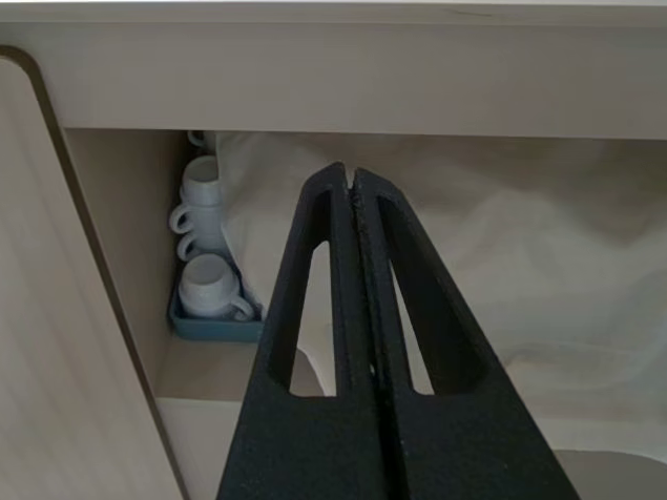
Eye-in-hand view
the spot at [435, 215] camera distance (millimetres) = 733
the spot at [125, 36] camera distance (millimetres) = 443
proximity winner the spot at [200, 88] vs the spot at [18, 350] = spot at [200, 88]
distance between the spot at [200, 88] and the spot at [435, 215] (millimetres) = 337
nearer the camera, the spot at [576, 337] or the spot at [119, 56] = spot at [119, 56]
